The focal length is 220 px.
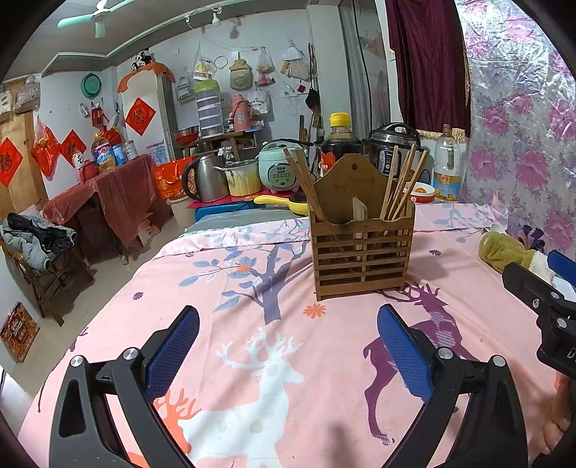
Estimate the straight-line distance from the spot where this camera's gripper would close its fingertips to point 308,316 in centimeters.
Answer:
16.8

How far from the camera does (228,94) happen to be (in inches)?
73.95

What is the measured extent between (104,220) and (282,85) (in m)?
2.114

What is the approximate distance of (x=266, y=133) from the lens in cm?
217.2

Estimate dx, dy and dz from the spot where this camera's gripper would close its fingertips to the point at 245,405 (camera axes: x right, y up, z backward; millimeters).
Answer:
(-43, -123, -44)

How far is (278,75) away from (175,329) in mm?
2494

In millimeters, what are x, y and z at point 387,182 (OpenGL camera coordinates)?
(146, 93, -296)

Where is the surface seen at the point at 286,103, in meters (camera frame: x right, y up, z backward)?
(-0.024, 1.493, -1.993)

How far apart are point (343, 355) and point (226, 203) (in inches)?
32.74

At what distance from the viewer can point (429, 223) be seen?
0.493 metres

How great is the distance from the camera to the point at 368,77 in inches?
65.08

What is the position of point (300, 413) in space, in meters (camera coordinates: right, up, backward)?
(0.011, -0.158, -0.164)

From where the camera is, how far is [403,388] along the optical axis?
16.7cm

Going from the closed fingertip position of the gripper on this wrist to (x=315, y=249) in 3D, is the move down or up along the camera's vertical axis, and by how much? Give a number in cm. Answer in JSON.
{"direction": "up", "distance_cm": 3.0}

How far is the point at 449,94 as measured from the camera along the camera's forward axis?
489 millimetres

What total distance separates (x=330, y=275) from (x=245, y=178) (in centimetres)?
74.0

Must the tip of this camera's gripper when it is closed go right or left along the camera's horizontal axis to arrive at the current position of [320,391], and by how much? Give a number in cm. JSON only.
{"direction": "right", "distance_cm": 3.2}

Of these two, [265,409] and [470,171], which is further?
[470,171]

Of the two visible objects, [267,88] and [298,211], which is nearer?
[298,211]

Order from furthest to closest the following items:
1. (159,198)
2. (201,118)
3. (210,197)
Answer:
(159,198)
(201,118)
(210,197)

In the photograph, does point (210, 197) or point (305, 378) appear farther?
point (210, 197)

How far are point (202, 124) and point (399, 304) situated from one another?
2.159 m

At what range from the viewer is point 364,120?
1906 mm

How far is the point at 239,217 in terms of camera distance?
2.488 feet

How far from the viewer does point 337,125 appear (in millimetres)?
313

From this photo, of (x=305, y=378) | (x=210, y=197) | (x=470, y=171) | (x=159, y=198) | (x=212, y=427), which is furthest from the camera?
(x=159, y=198)

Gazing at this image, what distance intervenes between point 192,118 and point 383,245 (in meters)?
2.518
